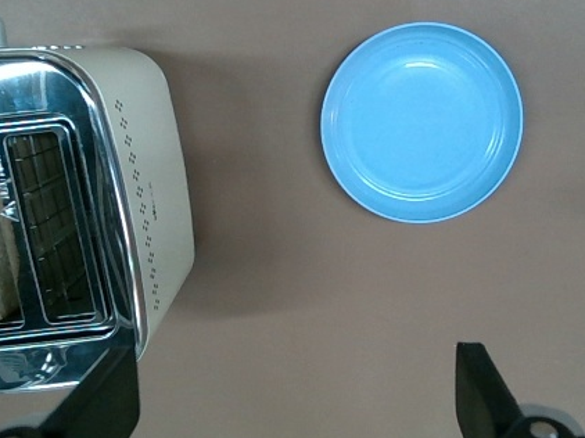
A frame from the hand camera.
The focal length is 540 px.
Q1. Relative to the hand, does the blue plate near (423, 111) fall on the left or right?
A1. Right

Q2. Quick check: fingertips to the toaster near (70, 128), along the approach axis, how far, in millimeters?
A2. About 198mm

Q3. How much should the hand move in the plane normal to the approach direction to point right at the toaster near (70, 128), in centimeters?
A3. Left: 16.7cm, up: 6.1cm

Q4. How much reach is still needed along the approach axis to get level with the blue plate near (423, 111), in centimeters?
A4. About 38.3cm

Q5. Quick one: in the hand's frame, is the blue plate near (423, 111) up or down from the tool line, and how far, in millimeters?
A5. Up: 69mm

